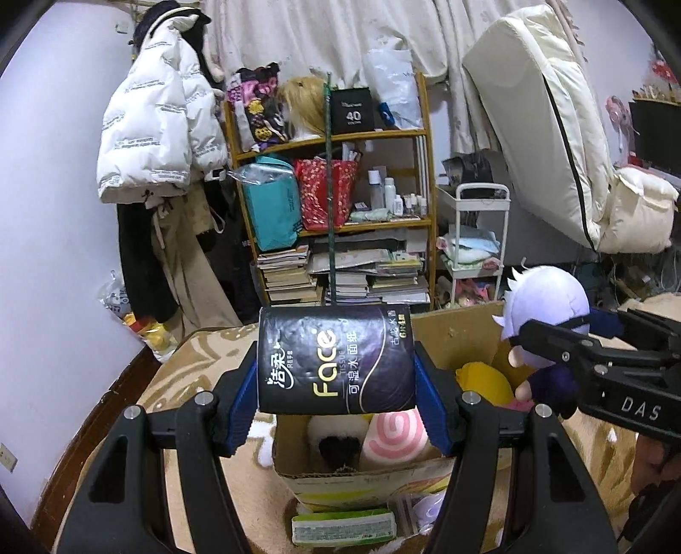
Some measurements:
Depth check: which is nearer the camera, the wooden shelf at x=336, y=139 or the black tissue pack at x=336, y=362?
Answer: The black tissue pack is closer to the camera.
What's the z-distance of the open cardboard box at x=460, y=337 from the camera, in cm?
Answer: 26.2 cm, roughly.
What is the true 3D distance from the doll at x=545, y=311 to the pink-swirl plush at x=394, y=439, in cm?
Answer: ~15.2 cm
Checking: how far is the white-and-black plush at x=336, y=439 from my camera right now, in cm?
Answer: That's 20.7 cm.
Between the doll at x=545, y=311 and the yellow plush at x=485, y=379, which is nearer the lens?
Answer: The doll sits closer.
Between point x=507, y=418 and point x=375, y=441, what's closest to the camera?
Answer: The nearer one is point x=507, y=418.
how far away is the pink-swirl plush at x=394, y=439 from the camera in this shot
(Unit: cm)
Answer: About 18.5 cm from the camera.
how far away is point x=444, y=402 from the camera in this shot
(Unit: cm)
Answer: About 7.1 cm.
